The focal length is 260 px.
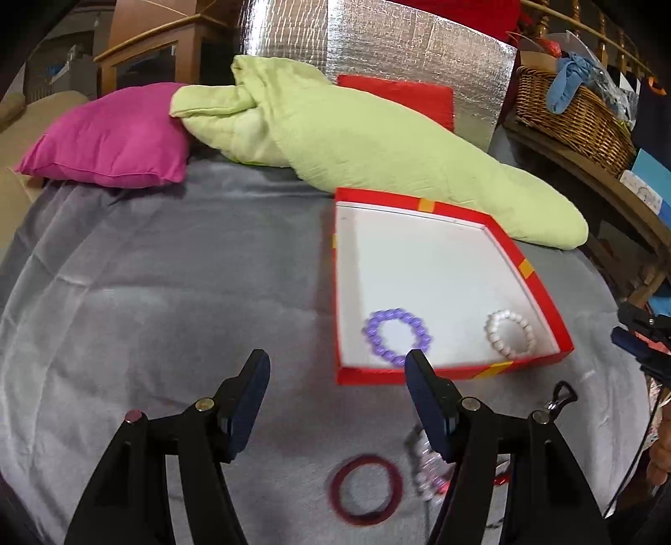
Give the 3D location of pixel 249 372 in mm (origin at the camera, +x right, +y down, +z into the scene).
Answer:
(-33, 33, 93)

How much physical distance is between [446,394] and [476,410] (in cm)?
1.3

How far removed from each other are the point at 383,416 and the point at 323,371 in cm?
5.8

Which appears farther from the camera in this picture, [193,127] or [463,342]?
[193,127]

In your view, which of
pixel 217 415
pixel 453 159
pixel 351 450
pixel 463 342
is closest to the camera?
pixel 217 415

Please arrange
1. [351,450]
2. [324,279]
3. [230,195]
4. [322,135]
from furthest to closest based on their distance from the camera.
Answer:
[230,195] → [322,135] → [324,279] → [351,450]

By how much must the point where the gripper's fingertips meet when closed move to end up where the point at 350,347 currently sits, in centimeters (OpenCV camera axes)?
(1.3, 1.3, 7.3)

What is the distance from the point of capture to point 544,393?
0.18 metres

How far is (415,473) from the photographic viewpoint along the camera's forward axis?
0.14 m

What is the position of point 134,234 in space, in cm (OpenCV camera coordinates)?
(-28.8, -7.6, 28.2)

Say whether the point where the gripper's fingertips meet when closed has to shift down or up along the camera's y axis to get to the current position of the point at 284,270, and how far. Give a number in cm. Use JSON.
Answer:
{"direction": "up", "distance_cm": 5.2}

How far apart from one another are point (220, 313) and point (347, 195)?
0.783ft

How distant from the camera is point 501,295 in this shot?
265 millimetres

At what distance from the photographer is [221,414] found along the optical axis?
6.8cm

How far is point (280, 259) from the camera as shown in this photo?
273mm

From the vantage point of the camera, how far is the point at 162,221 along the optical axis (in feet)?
1.02

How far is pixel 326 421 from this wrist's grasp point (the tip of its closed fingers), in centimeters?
6.6

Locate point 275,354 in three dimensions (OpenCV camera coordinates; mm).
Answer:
(-47, 53, 194)

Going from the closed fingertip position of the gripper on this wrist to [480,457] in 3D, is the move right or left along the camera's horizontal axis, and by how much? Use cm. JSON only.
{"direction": "right", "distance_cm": 3.9}

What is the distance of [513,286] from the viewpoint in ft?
0.93

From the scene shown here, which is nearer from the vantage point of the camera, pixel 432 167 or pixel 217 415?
pixel 217 415

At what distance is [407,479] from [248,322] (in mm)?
177

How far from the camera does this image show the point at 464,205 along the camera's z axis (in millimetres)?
365

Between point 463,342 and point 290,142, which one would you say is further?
point 290,142

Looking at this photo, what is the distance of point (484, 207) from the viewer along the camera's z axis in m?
0.36

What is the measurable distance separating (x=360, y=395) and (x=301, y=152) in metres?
0.30
